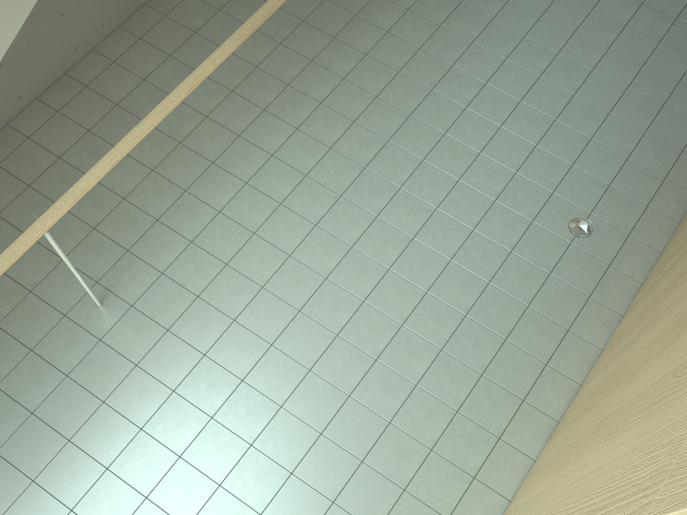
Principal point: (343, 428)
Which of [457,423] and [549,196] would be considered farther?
[549,196]

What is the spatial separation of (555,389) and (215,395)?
227 cm

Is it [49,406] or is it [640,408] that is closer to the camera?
[640,408]

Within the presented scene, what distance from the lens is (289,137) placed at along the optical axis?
445cm

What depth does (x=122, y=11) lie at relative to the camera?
4.72m

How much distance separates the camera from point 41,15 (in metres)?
4.18

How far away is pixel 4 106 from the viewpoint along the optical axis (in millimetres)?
4335

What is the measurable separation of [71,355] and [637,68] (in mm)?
5051

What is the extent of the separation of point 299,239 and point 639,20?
367 cm

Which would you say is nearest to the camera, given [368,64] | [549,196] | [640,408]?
[640,408]

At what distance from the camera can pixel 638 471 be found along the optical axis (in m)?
1.79

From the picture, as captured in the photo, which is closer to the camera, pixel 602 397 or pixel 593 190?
pixel 602 397

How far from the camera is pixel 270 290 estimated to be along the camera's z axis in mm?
4024

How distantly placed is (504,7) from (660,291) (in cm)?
332

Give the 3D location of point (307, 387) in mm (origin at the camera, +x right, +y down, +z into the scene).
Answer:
(-239, -272, 3803)

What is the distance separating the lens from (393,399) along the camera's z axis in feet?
12.4

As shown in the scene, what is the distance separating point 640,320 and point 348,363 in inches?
70.6

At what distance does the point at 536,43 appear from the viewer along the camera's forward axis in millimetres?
4818

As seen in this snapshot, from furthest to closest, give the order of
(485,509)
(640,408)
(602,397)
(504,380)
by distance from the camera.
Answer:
(504,380) → (485,509) → (602,397) → (640,408)

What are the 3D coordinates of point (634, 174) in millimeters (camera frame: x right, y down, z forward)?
(2254, -1970, 4417)

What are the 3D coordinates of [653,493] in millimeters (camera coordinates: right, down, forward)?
(854, 180, 1572)

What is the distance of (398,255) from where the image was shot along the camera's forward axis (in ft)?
13.6

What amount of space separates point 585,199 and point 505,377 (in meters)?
1.65
